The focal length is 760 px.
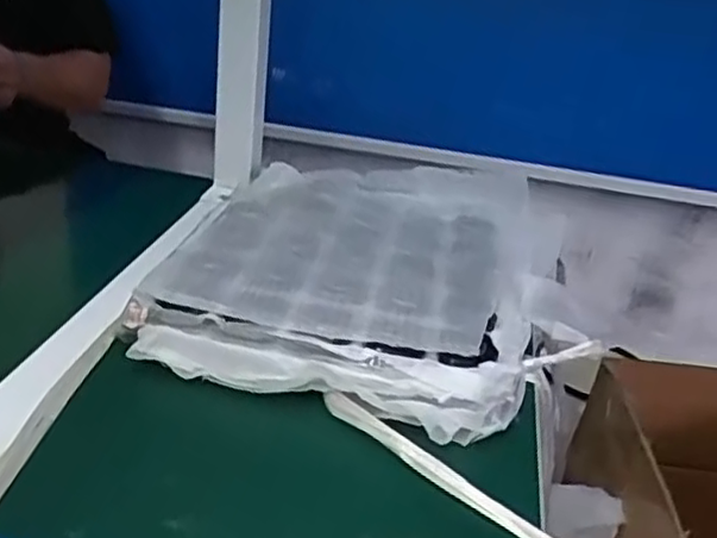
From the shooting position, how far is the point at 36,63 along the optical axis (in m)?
1.173

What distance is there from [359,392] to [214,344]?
95 mm

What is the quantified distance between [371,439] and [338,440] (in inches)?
0.80

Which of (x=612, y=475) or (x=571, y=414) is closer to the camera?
(x=612, y=475)

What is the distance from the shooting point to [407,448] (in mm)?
437

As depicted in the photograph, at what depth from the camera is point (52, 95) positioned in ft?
4.106

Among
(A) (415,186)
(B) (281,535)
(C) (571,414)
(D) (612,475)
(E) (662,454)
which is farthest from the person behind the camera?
(C) (571,414)

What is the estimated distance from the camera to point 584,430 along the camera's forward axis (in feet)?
3.266

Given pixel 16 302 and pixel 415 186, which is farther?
pixel 16 302

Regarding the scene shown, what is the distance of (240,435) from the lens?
0.450m

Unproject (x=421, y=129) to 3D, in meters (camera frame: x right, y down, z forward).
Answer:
(0.084, -0.186, 1.017)

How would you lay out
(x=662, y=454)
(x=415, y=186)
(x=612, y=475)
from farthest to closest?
(x=662, y=454), (x=612, y=475), (x=415, y=186)

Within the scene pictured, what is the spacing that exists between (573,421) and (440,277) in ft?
2.157

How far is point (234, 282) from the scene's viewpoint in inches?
20.82

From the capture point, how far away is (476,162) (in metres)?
1.007

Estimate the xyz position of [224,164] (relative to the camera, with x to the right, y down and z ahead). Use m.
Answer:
(-0.133, -0.103, 0.754)

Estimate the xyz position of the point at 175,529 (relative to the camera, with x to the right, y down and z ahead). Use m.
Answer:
(-0.093, 0.132, 0.381)

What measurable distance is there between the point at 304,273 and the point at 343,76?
0.437m

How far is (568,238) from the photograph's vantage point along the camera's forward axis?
1.069 meters

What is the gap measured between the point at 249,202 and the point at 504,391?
29.1cm

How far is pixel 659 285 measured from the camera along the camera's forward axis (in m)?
1.076

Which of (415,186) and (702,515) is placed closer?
(415,186)

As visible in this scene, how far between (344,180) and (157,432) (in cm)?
32.3
